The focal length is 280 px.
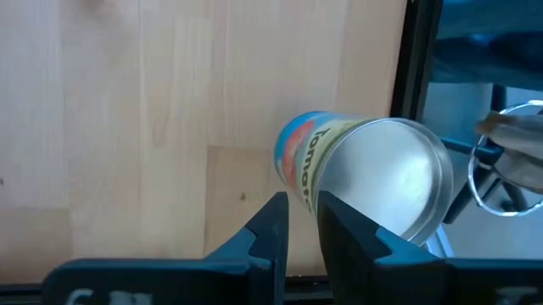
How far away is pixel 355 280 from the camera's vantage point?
6.6 centimetres

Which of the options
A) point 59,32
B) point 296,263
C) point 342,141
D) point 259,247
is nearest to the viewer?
point 259,247

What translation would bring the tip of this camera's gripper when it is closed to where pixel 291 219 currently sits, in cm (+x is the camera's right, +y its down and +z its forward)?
(0.4, 3.3, 11.3)

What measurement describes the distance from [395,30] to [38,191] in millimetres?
281

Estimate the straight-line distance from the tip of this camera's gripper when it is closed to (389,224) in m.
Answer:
0.05

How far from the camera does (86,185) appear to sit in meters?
0.19

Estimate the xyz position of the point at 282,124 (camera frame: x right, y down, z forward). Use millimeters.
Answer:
(6, -23, 206)

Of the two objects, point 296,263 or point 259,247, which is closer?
point 259,247

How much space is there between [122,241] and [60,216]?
0.04m

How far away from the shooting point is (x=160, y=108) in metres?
0.19

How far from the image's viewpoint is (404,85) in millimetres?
214

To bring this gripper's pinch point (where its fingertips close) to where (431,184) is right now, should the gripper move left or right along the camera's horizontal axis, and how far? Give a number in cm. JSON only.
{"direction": "right", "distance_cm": 6.2}

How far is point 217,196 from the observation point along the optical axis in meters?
0.21

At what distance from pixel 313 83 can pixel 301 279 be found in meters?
0.16

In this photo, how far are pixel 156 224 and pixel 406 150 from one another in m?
0.18

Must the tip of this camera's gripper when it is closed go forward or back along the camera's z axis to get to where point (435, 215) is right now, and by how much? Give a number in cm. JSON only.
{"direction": "forward", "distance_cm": 1.9}

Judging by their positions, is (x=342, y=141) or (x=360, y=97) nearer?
(x=342, y=141)

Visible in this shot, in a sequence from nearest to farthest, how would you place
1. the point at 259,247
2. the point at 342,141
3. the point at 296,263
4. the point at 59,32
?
the point at 259,247, the point at 342,141, the point at 59,32, the point at 296,263

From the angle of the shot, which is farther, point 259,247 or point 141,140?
point 141,140

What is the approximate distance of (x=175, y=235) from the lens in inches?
8.20

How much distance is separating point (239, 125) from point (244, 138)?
10 mm

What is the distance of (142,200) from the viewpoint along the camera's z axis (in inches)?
7.84

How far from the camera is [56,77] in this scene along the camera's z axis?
0.17 meters

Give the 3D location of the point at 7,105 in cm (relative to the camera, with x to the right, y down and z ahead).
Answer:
(-16.9, -3.2, 17.3)

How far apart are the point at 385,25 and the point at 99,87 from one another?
0.682ft

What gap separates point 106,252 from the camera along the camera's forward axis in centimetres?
20.2

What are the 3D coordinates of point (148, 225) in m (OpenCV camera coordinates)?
(-0.093, 0.053, 0.203)
